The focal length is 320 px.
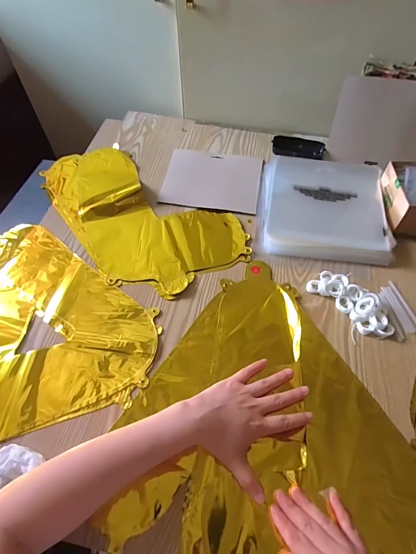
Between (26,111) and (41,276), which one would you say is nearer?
(41,276)

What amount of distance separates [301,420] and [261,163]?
0.525 metres

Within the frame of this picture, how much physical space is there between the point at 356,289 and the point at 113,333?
0.381 metres

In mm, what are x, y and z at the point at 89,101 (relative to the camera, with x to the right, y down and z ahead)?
(-401, -596, 1095)

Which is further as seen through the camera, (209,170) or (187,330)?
(209,170)

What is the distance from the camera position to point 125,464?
33.0 cm

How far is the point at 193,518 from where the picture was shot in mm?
355

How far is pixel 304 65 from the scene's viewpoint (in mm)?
669

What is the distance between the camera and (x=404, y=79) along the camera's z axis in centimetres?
61.7

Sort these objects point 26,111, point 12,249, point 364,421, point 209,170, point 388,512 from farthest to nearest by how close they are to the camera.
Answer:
point 26,111, point 209,170, point 12,249, point 364,421, point 388,512

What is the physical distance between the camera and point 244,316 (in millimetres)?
493

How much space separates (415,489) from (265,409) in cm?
18.8

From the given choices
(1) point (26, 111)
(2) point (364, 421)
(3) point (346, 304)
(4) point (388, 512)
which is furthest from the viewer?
(1) point (26, 111)

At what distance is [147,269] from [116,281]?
0.054 metres

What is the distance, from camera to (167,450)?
1.125 feet

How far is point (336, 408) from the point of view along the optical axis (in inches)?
16.51

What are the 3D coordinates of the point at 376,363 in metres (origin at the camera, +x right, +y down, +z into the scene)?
(0.238, 0.122, 0.455)

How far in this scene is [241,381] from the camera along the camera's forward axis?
42.6 cm

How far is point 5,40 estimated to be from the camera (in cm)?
86.0

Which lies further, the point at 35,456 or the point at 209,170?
the point at 209,170

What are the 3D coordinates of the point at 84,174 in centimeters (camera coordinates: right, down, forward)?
(-26.1, -21.6, 68.1)

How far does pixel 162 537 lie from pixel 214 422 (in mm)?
129

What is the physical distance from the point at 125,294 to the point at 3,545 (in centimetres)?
31.5
